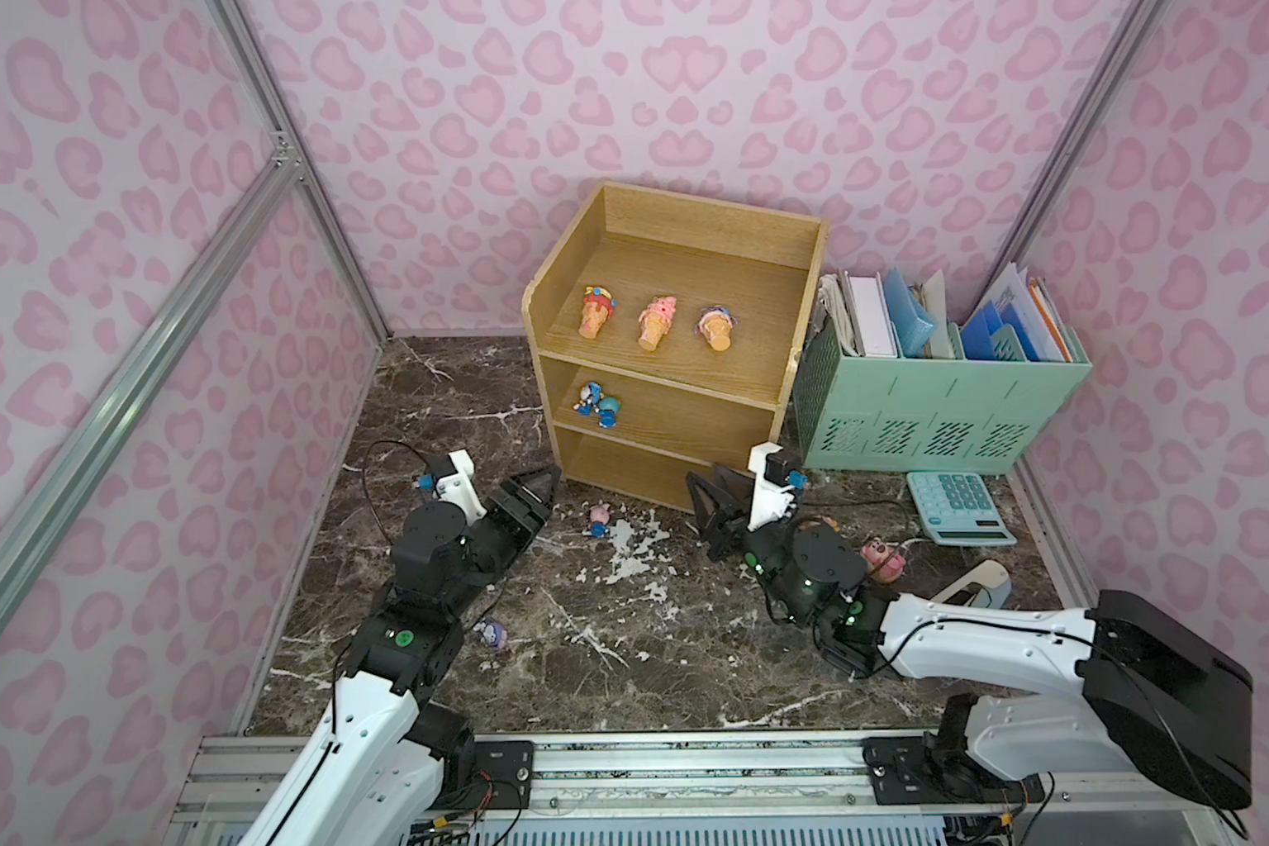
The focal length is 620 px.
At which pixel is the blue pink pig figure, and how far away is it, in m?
(600, 513), 0.955 m
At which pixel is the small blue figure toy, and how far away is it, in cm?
(590, 394), 88.4 cm
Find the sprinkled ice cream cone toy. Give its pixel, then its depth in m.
(599, 305), 0.772 m
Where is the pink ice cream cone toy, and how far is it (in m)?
(653, 320), 0.757 m
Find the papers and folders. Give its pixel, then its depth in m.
(881, 314), 0.881 m
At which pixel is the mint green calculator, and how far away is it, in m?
(960, 508), 0.961 m
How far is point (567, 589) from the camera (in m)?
0.90
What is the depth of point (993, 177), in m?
1.02
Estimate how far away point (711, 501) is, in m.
0.70
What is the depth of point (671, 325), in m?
0.78
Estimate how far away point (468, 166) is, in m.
1.01
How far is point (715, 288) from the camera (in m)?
0.84
